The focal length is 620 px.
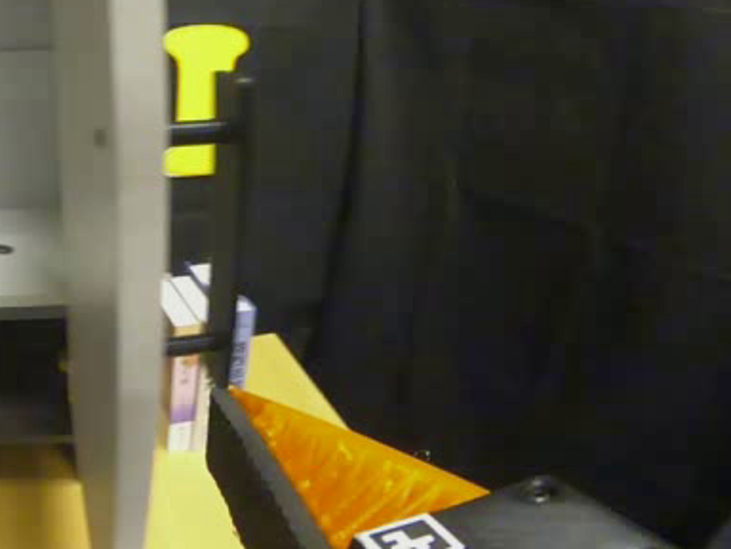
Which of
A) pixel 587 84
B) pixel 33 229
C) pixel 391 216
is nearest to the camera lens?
pixel 33 229

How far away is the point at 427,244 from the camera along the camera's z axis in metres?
1.316

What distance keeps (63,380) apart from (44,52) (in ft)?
1.589

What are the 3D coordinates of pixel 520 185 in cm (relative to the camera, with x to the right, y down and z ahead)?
(28.9, -15.9, 111.1)

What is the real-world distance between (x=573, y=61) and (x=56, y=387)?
943 millimetres

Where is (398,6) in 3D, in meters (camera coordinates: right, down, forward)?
(0.109, -0.608, 1.206)

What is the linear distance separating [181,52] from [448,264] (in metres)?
0.712

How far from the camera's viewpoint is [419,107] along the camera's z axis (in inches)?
49.13

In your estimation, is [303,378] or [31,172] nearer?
[31,172]

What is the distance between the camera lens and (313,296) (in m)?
1.514

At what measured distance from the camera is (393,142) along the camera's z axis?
1.326 m

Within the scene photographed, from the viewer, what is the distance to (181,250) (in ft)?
4.161

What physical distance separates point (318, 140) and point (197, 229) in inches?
13.37

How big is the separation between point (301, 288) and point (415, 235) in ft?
1.053

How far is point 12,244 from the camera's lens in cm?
61.7

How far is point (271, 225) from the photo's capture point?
4.442ft

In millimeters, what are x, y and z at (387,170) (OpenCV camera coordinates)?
(51, -247, 1347)

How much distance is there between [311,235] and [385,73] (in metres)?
0.437

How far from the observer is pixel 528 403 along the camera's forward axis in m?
1.161

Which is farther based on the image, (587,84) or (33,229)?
(587,84)

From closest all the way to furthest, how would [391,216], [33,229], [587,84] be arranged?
[33,229], [587,84], [391,216]

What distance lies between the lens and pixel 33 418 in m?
0.626
